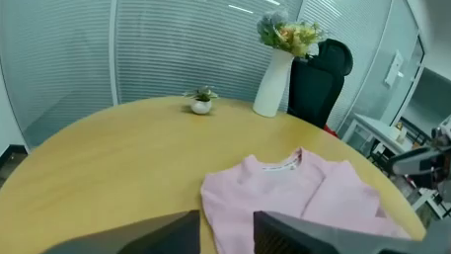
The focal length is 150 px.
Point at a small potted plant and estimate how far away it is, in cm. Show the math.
Pixel: (203, 95)
Endpoints: (190, 105), (215, 92)
Span in pixels = sqrt((215 - 190)**2 + (105 - 92)**2) = 28 px
True span ~ 7.7 cm
Depth = focal length * true span / span in pixels = 150 * 7.7 / 28 = 41.2 cm
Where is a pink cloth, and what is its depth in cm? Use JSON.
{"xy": [310, 188], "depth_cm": 26.2}
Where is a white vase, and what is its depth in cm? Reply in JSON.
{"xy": [268, 97], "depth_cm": 50.3}
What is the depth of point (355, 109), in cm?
141.1
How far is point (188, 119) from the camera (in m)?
0.388
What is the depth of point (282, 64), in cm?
45.2
